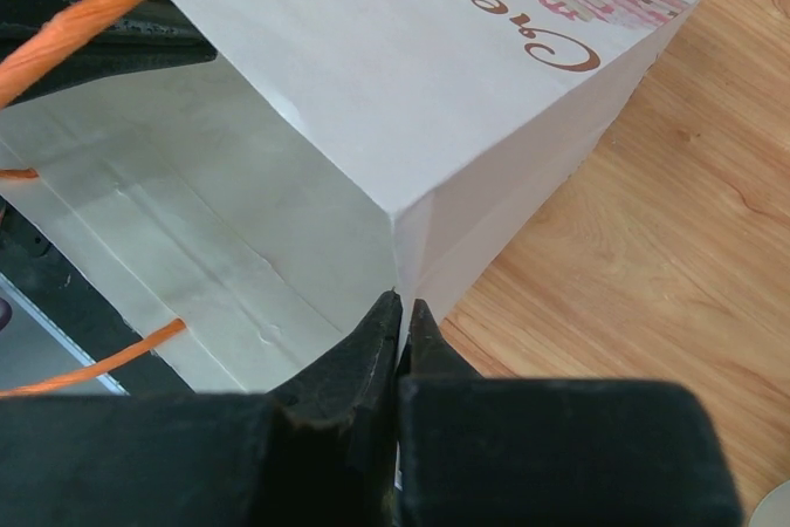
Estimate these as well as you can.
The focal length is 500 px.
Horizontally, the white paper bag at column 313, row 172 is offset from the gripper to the left.
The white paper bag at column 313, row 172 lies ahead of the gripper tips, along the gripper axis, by 0.083 metres.
